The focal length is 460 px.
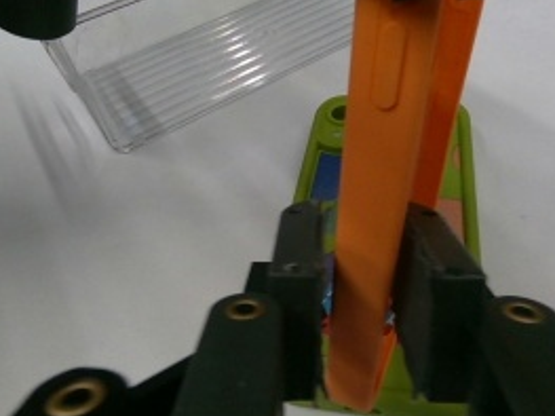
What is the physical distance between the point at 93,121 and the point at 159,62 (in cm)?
6.3

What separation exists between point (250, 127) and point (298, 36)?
0.092 meters

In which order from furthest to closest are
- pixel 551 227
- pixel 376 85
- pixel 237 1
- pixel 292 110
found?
1. pixel 237 1
2. pixel 292 110
3. pixel 551 227
4. pixel 376 85

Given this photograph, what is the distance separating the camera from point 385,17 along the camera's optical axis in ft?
0.194

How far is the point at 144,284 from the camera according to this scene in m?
0.196

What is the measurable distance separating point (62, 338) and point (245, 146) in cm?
12.1

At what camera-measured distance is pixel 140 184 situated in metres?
0.236

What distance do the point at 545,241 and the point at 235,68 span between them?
20.3 cm

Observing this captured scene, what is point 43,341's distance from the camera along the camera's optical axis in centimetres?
18.7

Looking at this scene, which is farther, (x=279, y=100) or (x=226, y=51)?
(x=226, y=51)

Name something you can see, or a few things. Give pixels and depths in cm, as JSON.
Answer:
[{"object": "case", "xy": [387, 148], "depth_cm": 6.8}]

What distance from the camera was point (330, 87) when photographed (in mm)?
262

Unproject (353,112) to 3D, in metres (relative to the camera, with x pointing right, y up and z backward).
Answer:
(0.011, 0.014, -0.068)

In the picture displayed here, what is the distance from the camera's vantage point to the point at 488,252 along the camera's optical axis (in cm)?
17.6

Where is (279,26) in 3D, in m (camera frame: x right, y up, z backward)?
(0.002, 0.125, -0.315)

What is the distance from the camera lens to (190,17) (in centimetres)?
34.3

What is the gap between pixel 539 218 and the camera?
0.182 metres

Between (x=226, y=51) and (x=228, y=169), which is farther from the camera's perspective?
(x=226, y=51)
